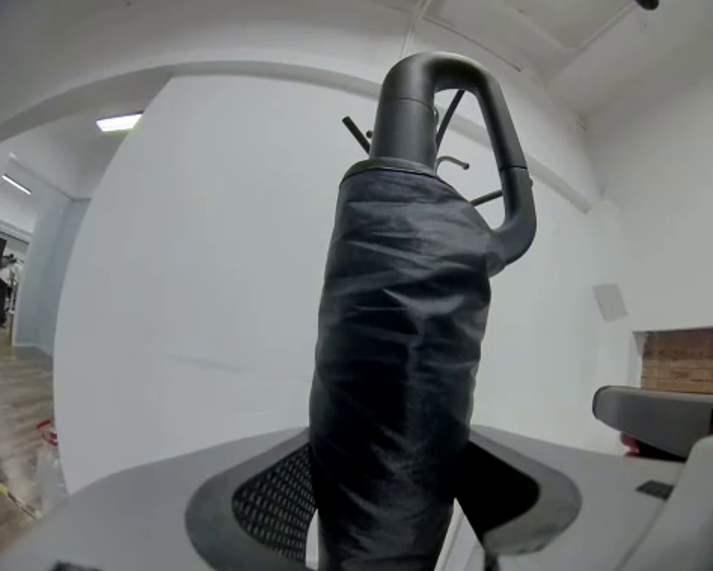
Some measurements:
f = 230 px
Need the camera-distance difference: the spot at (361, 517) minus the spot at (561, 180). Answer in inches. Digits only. -33.4
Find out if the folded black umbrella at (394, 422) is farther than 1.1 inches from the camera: yes
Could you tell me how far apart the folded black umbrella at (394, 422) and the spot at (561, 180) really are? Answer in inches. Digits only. 59.9
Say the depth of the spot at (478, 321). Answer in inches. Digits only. 2.9
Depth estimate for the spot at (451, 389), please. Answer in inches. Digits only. 2.7
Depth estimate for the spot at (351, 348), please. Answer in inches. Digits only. 2.8
